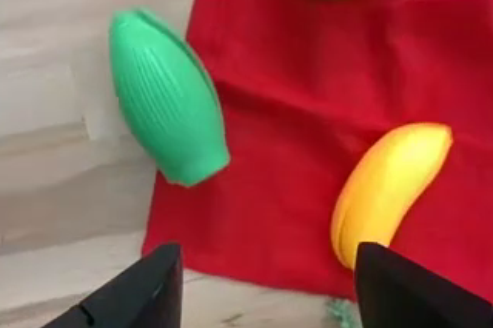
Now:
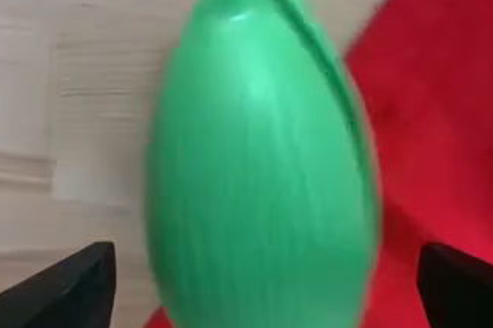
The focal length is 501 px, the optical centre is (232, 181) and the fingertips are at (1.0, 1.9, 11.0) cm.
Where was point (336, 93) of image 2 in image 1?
[180, 47]
